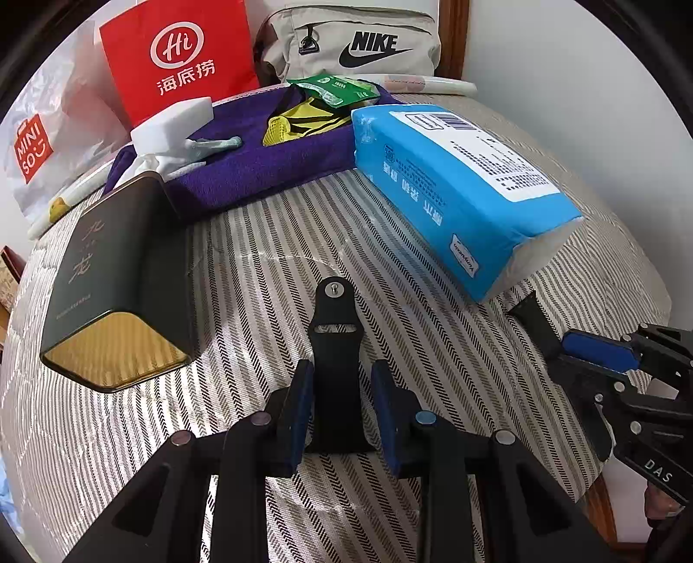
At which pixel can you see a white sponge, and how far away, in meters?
(178, 124), 0.165 meters

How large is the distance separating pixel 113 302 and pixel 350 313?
112mm

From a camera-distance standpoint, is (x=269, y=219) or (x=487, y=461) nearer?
(x=487, y=461)

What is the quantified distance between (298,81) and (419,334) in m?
0.302

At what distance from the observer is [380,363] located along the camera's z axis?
115mm

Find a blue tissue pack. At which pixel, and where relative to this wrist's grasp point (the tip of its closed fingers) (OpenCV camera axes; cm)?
[455, 191], offset (5.4, -8.7, -1.9)

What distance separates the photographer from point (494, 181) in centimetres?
10.8

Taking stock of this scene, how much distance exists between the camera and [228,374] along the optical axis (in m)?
0.124

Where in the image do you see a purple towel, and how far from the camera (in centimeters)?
(260,160), 16.8 centimeters

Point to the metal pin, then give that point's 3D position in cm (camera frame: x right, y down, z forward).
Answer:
(334, 289), at (-0.4, -0.6, 14.5)

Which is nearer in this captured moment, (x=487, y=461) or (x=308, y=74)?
(x=487, y=461)

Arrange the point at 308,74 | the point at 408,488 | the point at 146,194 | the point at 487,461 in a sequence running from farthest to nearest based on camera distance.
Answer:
the point at 308,74
the point at 146,194
the point at 408,488
the point at 487,461

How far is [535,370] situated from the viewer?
12.1cm

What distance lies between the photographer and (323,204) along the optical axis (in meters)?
0.188

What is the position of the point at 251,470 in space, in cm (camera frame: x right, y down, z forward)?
(-2.3, 4.3, 5.5)

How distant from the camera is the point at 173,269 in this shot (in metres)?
0.132

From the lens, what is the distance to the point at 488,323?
13.7 cm

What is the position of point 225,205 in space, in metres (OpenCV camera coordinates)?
(-0.089, -0.073, 0.181)

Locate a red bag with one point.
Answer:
(178, 61)

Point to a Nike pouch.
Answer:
(355, 43)

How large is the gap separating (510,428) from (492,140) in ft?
0.596

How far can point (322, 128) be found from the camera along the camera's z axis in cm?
20.4

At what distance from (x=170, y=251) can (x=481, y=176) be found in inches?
6.98
